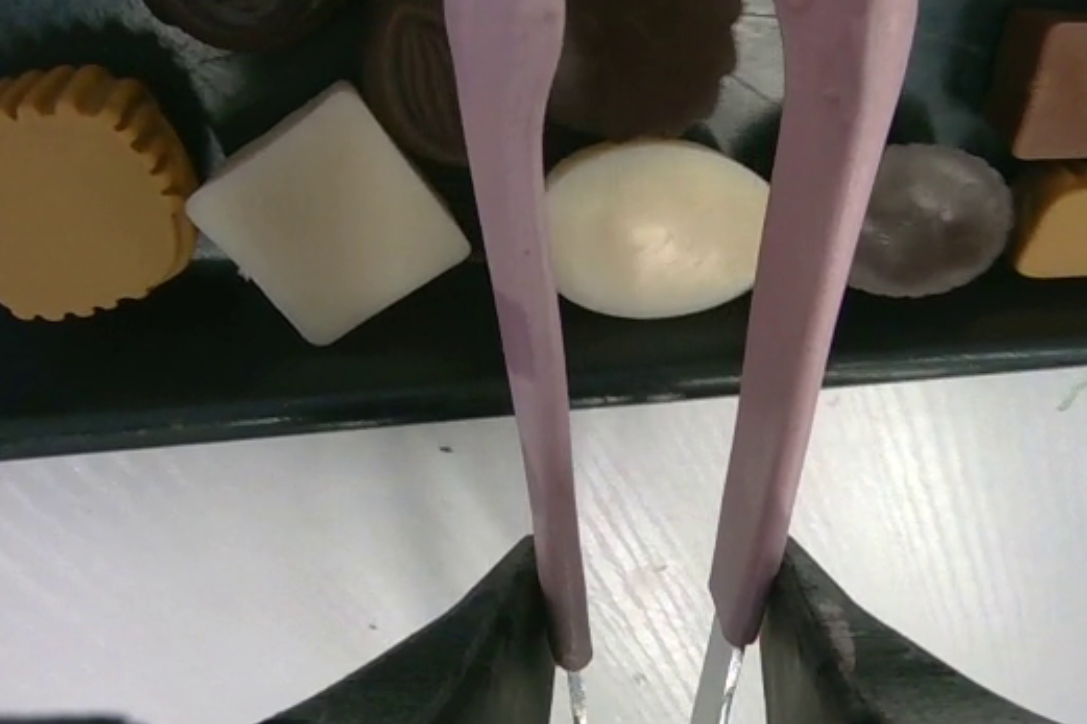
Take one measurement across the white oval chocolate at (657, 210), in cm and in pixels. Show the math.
Actual size ≈ 2.6 cm
Edge pixels: (657, 142), (657, 318)
Size in the image = 318 − 142 = 176 px
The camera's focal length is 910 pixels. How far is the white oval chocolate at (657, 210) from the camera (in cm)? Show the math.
Distance = focal length × actual size ÷ size in the image = 910 × 2.6 ÷ 176 = 13.4 cm
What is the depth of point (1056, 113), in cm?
14.0
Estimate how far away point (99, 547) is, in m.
0.161
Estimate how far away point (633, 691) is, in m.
0.231
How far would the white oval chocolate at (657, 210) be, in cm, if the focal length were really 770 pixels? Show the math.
Distance = focal length × actual size ÷ size in the image = 770 × 2.6 ÷ 176 = 11.4 cm
